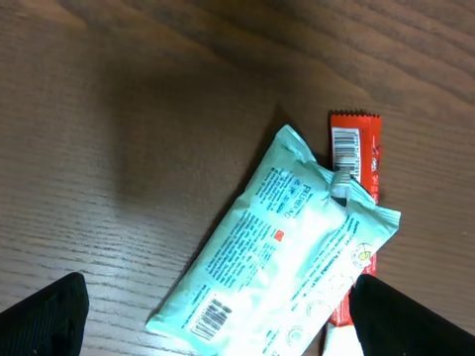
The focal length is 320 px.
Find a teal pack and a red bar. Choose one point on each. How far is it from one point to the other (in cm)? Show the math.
Teal pack: at (283, 258), depth ≈ 16.3 cm
Red bar: at (358, 169), depth ≈ 17.8 cm
Offset in the image plane ≈ 6.4 cm
Depth offset = 17.8 - 16.3 = 1.5 cm
Total distance = √(offset in the image plane² + depth offset²) = √(6.4² + 1.5²) = 6.6 cm
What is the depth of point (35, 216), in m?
0.167
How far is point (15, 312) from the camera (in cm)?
6.8
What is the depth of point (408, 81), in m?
0.190
